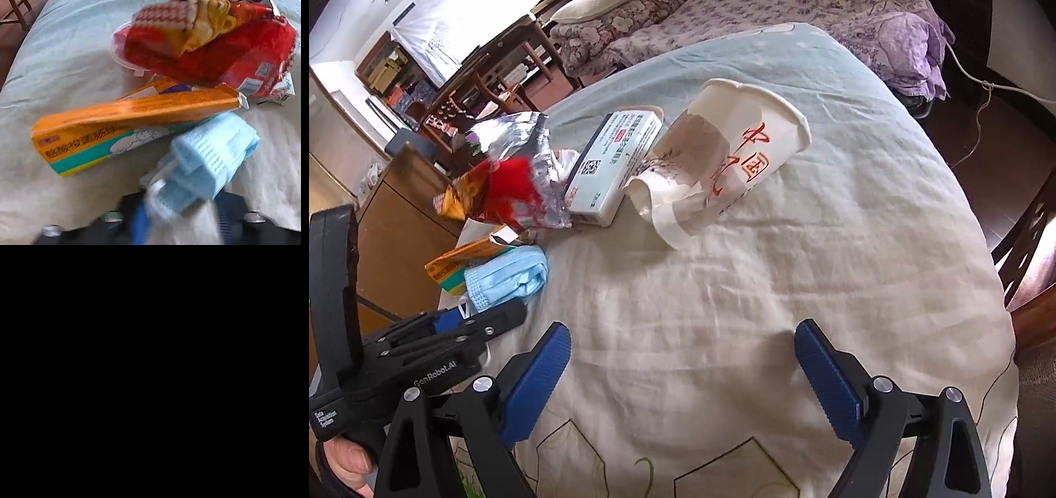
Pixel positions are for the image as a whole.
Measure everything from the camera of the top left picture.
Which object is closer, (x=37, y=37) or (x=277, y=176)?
(x=277, y=176)

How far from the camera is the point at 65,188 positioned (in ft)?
0.408

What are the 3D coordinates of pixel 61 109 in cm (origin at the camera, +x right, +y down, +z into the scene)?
(-7.1, -1.1, 15.2)

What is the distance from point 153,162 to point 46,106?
100 mm

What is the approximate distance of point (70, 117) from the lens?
0.296 ft

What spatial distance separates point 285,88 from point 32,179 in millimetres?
196

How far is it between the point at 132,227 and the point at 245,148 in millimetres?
75

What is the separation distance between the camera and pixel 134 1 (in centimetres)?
21.0

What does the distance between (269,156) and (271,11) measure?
94 millimetres

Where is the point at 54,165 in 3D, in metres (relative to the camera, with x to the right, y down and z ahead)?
(-0.051, 0.022, 0.098)

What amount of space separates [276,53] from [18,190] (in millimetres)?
192

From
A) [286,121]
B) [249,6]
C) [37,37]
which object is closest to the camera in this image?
[249,6]

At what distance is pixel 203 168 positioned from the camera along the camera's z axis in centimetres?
9.4

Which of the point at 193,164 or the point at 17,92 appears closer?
the point at 193,164

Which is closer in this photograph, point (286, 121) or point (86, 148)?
point (86, 148)

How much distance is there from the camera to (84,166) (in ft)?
0.354

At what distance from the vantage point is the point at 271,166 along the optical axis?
0.120 m

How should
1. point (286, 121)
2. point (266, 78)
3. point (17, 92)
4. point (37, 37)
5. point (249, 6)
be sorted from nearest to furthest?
point (249, 6), point (266, 78), point (286, 121), point (17, 92), point (37, 37)

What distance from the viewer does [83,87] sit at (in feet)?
0.522

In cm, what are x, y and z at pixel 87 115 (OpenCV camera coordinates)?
(-2.9, -0.3, 9.1)

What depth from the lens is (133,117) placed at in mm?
93

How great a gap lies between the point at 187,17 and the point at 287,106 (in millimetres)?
116

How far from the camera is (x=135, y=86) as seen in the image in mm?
155
